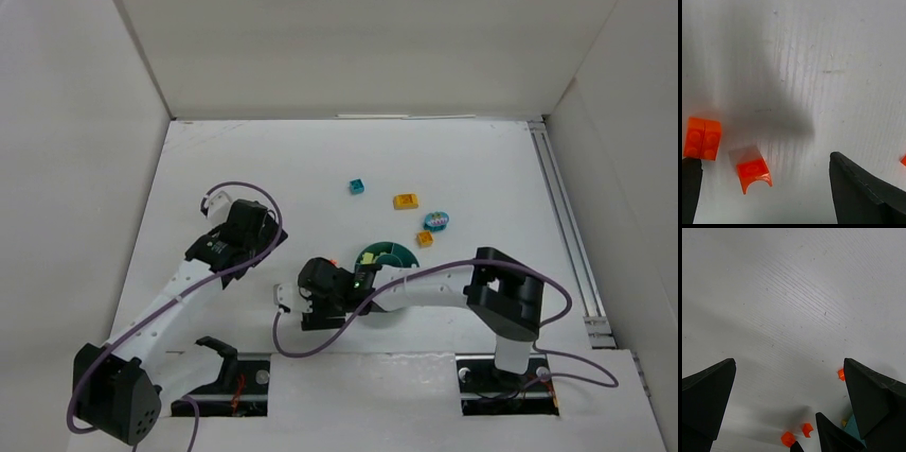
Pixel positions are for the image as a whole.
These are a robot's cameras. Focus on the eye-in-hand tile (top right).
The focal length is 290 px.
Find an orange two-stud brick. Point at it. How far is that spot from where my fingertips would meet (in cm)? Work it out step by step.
Where the fingertips would meet: pixel (765, 160), depth ≈ 14.9 cm
Orange two-stud brick: pixel (702, 138), depth ≈ 13.7 cm
Forward = object depth - fingertip depth = 13.7 - 14.9 = -1.2 cm
Right of the fingertips ≈ -2.9 cm
Down from the fingertips ≈ -1.2 cm
Distance = √(forward² + right² + down²) = √((-1.2)² + (-2.9)² + (-1.2)²) = 3.4 cm
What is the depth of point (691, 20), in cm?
12.7
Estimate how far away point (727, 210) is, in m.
0.170
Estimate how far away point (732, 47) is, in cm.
13.6
